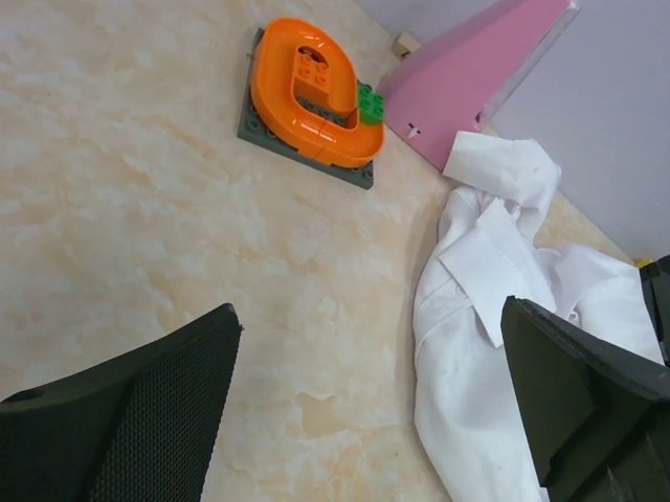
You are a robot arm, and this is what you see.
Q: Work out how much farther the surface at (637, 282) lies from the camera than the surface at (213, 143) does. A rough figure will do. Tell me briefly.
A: Just about 106 millimetres.
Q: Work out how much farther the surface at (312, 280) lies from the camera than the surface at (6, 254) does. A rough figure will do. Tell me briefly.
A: Just about 96 millimetres.
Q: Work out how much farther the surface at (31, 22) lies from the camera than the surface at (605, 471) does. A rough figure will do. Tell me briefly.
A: Just about 239 millimetres.
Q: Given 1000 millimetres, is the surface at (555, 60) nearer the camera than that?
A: Yes.
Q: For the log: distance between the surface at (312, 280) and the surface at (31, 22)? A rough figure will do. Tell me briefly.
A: 257 millimetres or so.
